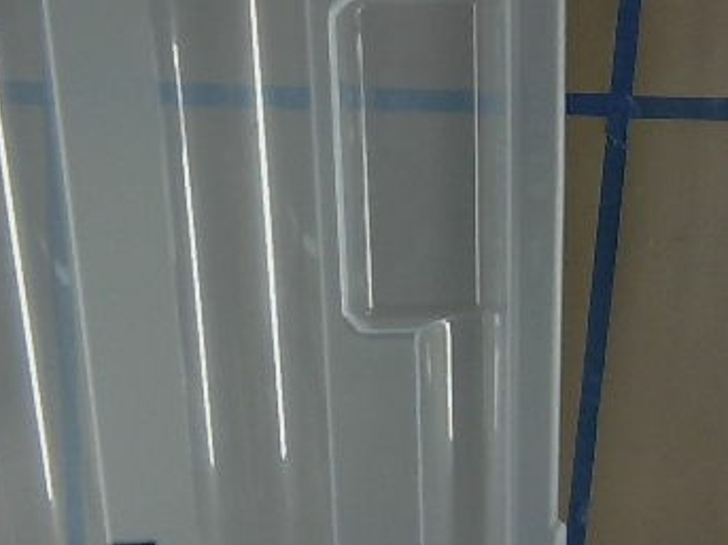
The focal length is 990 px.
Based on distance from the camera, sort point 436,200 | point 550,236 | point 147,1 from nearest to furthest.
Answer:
point 550,236
point 147,1
point 436,200

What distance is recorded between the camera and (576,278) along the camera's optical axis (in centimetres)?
44.8

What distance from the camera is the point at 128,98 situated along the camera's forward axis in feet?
1.357

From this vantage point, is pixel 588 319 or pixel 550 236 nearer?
pixel 550 236

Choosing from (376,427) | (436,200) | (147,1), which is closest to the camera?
(147,1)

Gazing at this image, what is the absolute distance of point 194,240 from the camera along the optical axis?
0.436 metres

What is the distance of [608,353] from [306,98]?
18.3 centimetres

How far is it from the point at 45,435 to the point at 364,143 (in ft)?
0.655

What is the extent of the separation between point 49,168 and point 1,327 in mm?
77

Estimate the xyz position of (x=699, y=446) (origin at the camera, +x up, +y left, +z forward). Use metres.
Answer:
(-0.083, -0.161, 0.479)

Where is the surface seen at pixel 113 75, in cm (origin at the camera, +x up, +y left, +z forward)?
(8.3, 10.5, 41.0)

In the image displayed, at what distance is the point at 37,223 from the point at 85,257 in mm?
25

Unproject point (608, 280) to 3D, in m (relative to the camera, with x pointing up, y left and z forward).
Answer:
(-0.004, -0.111, 0.449)

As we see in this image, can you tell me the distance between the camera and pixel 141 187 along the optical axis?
0.427 m

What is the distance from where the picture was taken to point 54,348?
44.9 cm

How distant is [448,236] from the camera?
439 mm

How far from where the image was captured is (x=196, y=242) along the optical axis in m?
0.436

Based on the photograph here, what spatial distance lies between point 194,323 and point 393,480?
121 mm

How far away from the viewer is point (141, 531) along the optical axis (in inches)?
18.95

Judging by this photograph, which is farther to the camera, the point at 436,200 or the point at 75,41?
the point at 436,200

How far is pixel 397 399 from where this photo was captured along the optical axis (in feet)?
1.517

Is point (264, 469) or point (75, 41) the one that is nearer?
point (75, 41)

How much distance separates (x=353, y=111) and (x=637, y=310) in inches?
6.32
